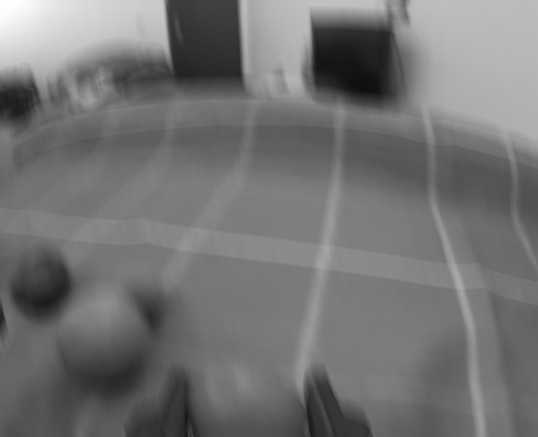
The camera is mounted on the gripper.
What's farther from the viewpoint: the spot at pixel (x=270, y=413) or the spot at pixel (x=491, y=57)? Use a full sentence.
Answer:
Of the spot at pixel (x=270, y=413) and the spot at pixel (x=491, y=57), the one farther from the camera is the spot at pixel (x=491, y=57).
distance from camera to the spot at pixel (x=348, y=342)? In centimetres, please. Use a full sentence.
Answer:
The distance between the lens and the spot at pixel (x=348, y=342) is 15.9 centimeters.
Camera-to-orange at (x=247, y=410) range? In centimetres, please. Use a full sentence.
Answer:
In this image, the depth of the orange at (x=247, y=410) is roughly 8.9 centimeters.
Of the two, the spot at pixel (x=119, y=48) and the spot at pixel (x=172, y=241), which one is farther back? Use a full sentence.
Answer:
Between the spot at pixel (x=119, y=48) and the spot at pixel (x=172, y=241), the one lying at greater depth is the spot at pixel (x=119, y=48).
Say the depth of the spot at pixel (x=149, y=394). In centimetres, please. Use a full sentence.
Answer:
The spot at pixel (x=149, y=394) has a depth from the camera of 13.4 centimeters.
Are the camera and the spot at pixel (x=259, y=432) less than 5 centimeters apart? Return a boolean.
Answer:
False
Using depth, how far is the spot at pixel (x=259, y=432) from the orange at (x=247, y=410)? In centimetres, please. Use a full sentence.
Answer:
Going straight from the spot at pixel (x=259, y=432) to the orange at (x=247, y=410) covers 0.8 centimeters.
